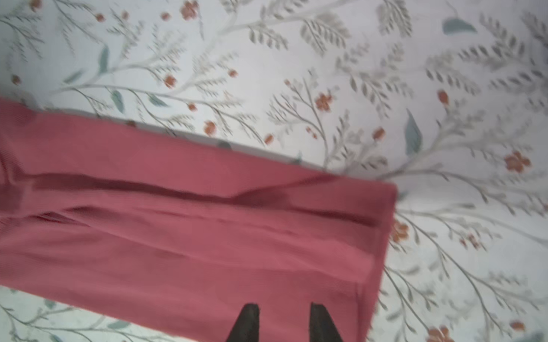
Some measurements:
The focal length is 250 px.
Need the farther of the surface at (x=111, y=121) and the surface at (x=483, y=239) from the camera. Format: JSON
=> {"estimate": "surface at (x=111, y=121)"}
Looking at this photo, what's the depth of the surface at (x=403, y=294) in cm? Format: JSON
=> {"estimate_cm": 17.6}
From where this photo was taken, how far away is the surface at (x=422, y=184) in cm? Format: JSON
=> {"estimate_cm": 17.6}
